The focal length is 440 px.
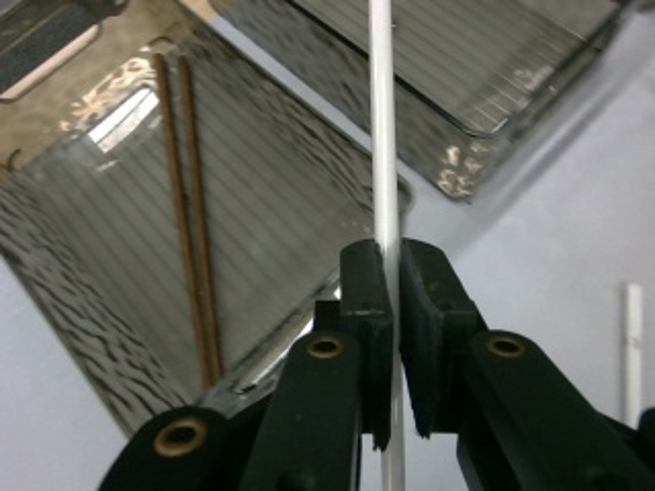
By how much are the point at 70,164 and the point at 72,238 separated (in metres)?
0.057

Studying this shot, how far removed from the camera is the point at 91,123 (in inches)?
12.92

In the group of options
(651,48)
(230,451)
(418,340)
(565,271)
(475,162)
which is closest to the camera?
(230,451)

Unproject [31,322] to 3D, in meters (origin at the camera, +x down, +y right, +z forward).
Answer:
(0.048, -0.185, 0.285)

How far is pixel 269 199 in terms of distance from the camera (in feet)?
0.940

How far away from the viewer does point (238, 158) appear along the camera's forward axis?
0.300 meters

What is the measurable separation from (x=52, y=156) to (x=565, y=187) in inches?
13.70

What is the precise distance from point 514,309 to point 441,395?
189 millimetres

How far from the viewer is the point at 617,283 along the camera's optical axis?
239mm

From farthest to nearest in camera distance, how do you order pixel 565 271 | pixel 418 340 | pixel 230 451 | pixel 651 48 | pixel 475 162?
pixel 651 48
pixel 565 271
pixel 475 162
pixel 418 340
pixel 230 451

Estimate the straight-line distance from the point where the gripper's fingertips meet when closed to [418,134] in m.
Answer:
0.144

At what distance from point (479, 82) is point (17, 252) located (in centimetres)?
28.7

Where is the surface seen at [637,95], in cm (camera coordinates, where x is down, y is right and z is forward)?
(-9.7, 20.0, 27.4)

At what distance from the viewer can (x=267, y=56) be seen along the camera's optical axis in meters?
0.325

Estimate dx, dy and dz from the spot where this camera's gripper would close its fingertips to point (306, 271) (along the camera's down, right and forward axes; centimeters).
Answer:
(0.9, -2.9, 15.6)

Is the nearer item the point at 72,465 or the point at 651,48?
the point at 72,465

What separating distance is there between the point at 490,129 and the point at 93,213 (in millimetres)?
255

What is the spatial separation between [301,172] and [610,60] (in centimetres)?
22.0

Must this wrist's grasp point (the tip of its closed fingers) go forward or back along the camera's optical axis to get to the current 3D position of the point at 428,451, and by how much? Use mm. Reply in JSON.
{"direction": "forward", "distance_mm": 115}

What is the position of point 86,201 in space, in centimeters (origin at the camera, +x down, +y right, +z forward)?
(-3.0, -16.2, 30.6)

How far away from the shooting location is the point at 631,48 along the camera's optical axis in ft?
0.936

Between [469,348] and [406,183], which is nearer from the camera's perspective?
[469,348]

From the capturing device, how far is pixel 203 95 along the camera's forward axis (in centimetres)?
32.1

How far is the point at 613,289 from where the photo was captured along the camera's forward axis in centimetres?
23.9

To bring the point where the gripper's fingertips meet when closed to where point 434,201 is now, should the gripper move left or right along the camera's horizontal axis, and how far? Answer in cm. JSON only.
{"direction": "right", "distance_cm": 5.0}

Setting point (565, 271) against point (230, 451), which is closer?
point (230, 451)

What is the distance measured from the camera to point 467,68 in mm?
296
